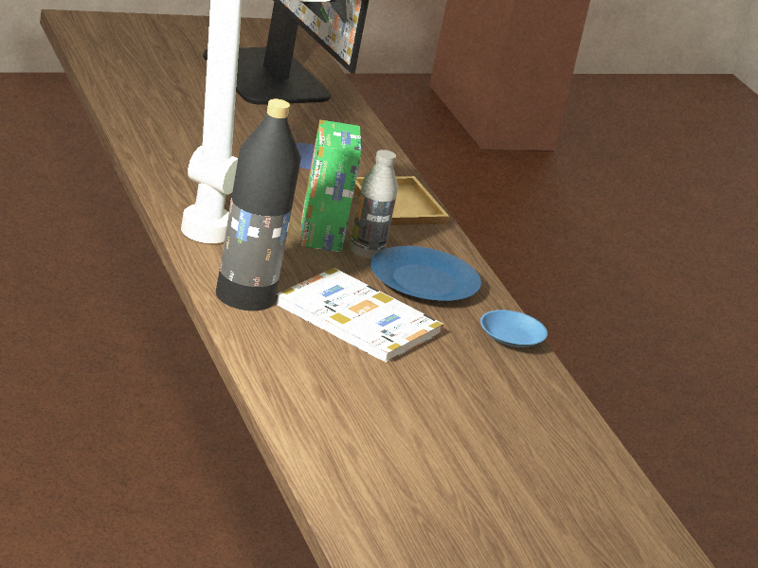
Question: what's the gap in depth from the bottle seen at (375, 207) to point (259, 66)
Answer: approximately 2.0ft

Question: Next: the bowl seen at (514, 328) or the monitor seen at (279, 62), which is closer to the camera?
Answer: the bowl

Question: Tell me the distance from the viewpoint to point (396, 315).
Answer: approximately 11.0ft

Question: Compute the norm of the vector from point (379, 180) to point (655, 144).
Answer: approximately 9.9ft

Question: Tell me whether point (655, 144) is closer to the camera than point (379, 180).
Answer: no

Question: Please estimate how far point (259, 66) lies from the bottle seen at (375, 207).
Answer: approximately 2.3ft

